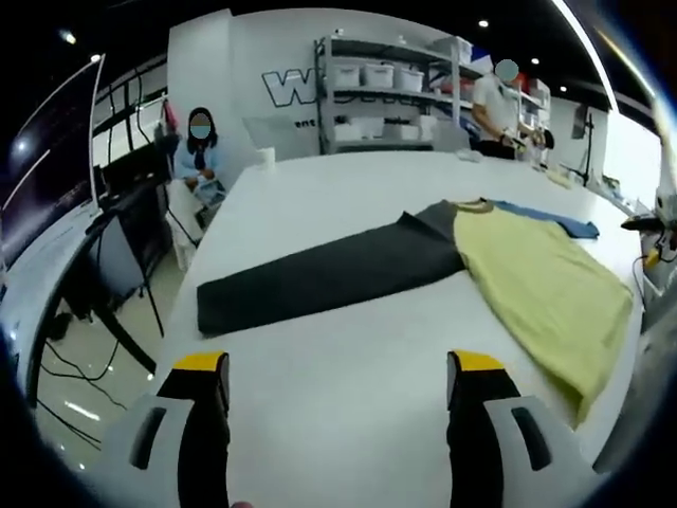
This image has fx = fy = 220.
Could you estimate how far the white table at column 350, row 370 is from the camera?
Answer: Approximately 15.5cm.
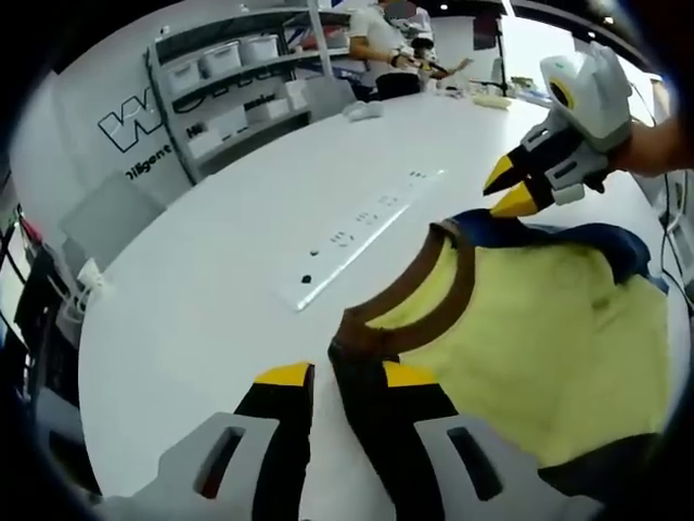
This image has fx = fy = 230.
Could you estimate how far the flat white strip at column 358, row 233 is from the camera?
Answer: Approximately 24.7cm.
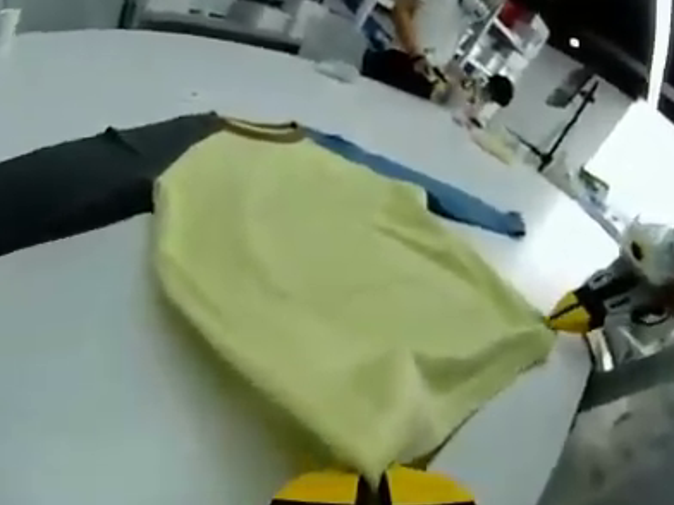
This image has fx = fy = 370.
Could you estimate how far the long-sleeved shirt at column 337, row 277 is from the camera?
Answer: Approximately 26.3cm.
